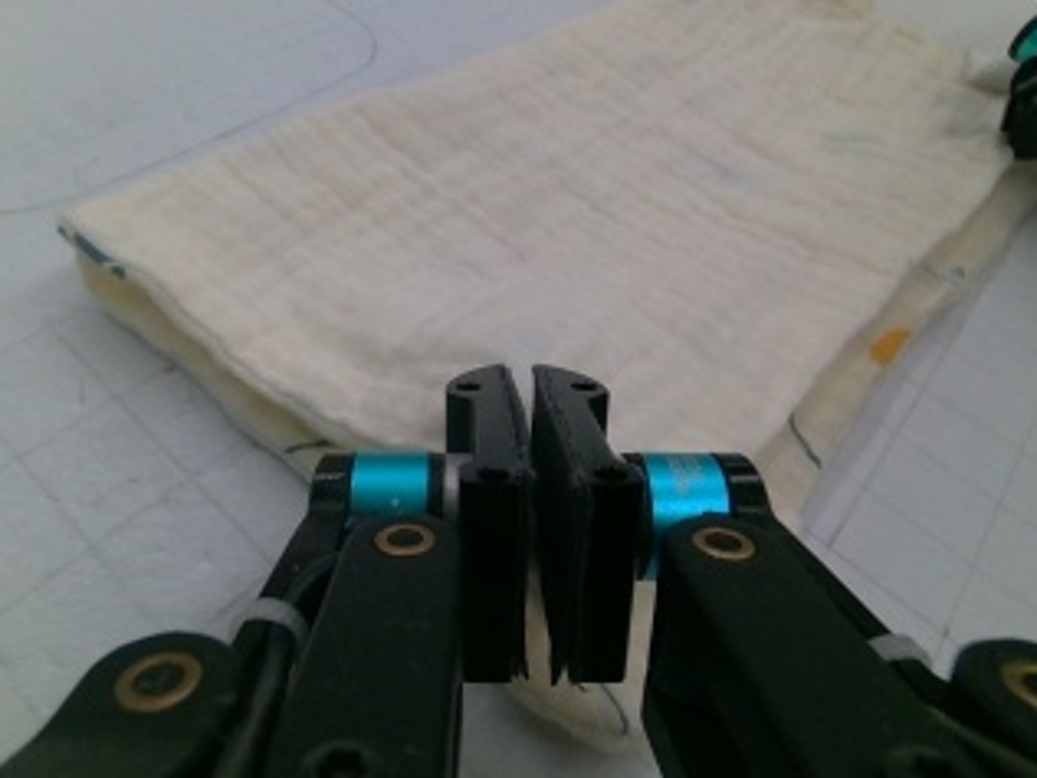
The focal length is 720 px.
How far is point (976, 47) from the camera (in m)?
0.293
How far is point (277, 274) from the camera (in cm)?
16.0
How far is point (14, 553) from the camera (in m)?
0.118
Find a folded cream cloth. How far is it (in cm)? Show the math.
Pixel: (608, 215)
Opposite edges: (133, 187), (971, 278)
Apparent span = √((971 − 133)² + (278 − 187)²) = 843 px
Actual span ≈ 22.6 cm
Distance from the camera = focal length × actual span / apparent span = 720 × 22.6 / 843 = 19.3 cm
